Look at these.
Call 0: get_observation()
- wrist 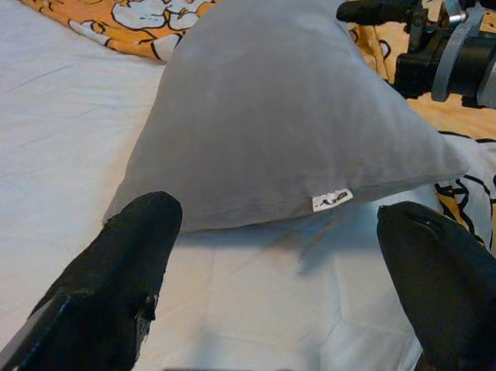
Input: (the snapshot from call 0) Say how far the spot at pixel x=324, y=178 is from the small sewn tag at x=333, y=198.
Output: About 0.016 meters.
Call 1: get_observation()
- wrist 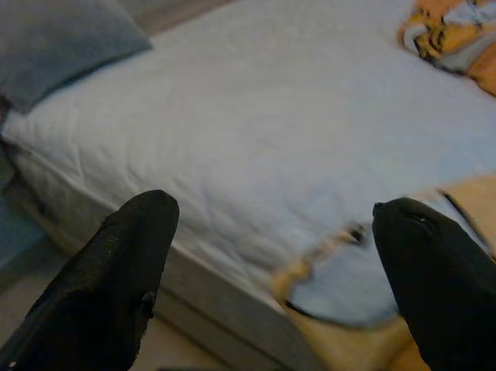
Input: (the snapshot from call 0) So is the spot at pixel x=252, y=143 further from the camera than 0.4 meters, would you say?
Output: No.
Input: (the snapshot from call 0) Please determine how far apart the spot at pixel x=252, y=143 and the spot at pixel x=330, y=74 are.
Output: About 0.081 meters.
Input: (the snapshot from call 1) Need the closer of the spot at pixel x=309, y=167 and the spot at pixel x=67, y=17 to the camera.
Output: The spot at pixel x=309, y=167.
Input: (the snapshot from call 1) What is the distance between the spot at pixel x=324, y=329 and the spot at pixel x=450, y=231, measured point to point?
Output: About 0.269 meters.
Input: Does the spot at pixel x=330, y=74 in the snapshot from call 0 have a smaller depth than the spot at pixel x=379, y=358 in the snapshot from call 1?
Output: Yes.
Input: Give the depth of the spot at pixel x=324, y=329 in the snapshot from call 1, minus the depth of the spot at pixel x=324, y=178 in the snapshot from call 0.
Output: 0.075 meters.
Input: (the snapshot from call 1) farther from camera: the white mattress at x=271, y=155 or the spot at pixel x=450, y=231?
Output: The white mattress at x=271, y=155.
